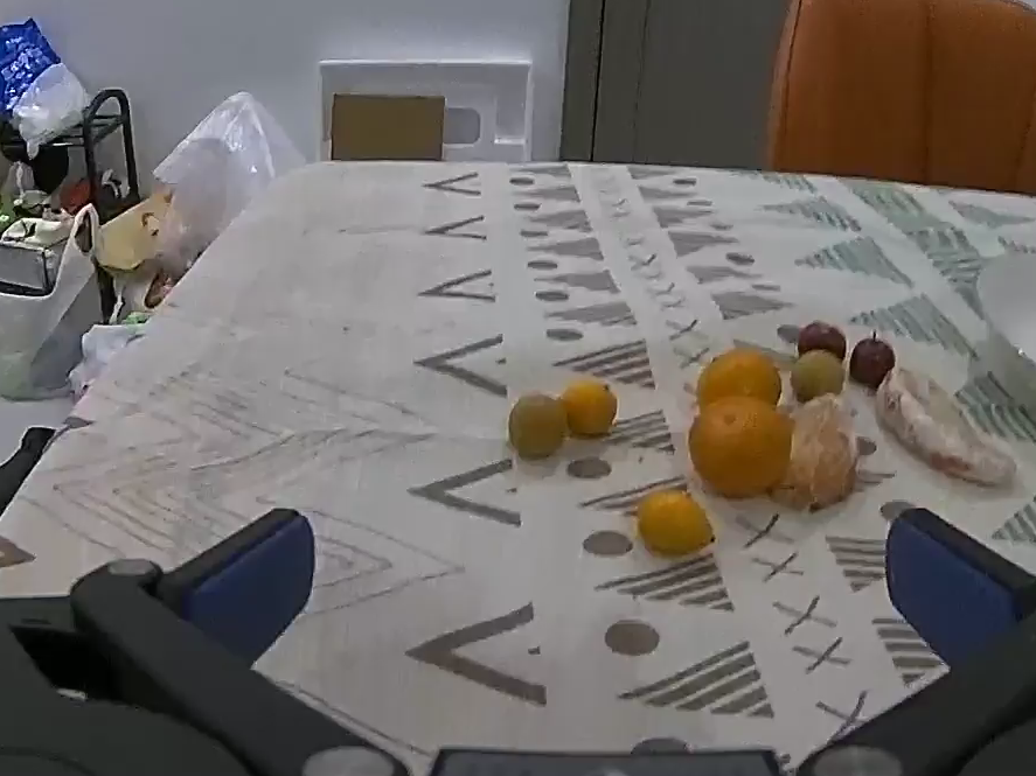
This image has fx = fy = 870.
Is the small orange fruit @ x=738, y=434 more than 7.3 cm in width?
nope
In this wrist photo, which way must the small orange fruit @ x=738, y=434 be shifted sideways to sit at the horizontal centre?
left
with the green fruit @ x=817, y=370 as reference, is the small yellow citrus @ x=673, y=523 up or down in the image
down
